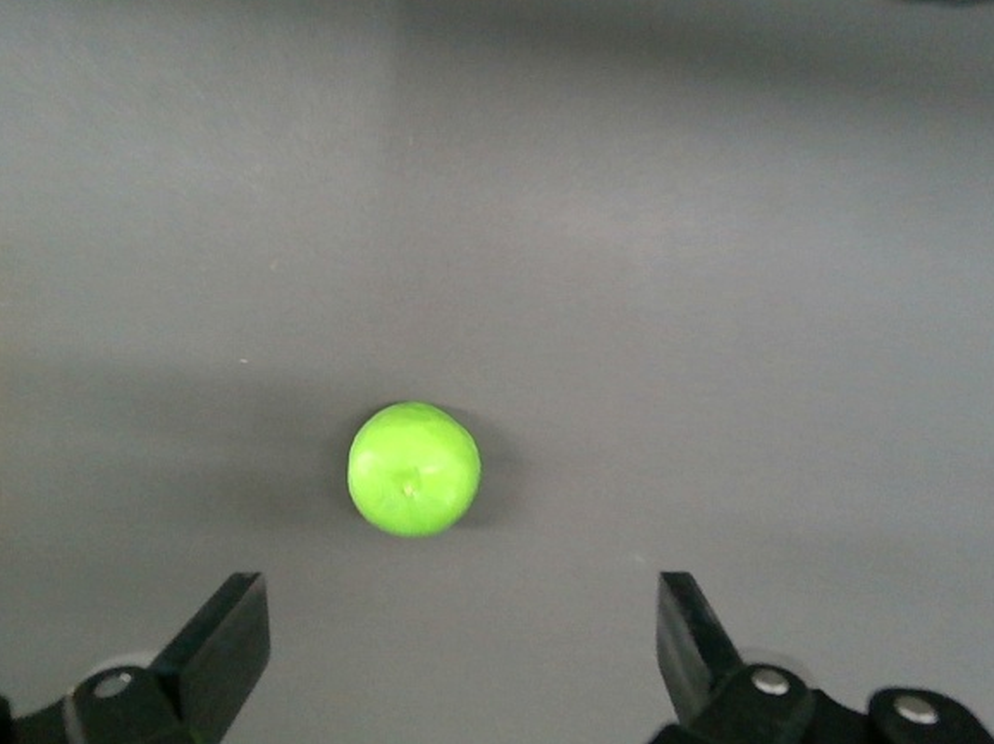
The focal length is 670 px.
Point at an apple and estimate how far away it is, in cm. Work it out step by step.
Location: (415, 468)
Endpoints: (352, 440), (474, 500)
Apparent size = sqrt((474 - 352)^2 + (500 - 440)^2) = 136 px
Real size ≈ 7.8 cm
Depth = focal length * real size / apparent size = 670 * 7.8 / 136 = 38.4 cm
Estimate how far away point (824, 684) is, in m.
0.467
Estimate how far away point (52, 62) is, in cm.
39.2
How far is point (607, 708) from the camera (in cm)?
46.7
